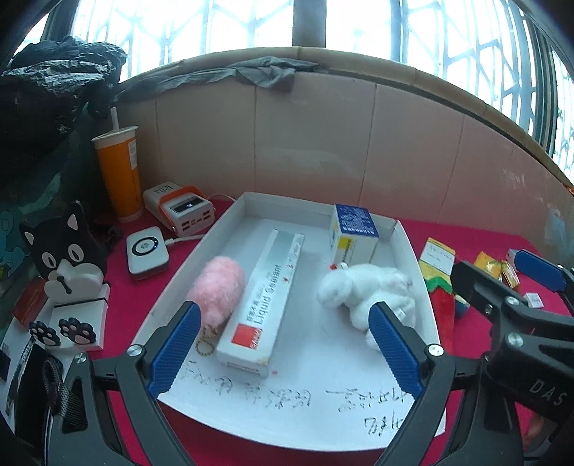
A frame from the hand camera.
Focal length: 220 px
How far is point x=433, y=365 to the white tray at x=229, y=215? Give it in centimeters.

Measured point to point, point x=433, y=365 and the white tray at x=229, y=215 are 29.1 centimeters apart.

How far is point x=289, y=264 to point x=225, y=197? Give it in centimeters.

Measured point to point, point x=289, y=264 and point x=225, y=197 are 23.9 centimeters apart.

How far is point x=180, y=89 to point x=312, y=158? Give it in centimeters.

Measured point to point, point x=180, y=89 and point x=312, y=158 are 27.5 centimeters apart.

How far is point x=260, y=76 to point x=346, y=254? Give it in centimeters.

Measured point to point, point x=260, y=76 and point x=346, y=254 are 29.9 centimeters apart.

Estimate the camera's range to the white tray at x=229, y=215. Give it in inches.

The white tray at x=229, y=215 appears at a camera distance of 11.9 inches.

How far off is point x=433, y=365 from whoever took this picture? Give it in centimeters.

Point x=433, y=365 has a depth from the camera of 5.7 centimeters.

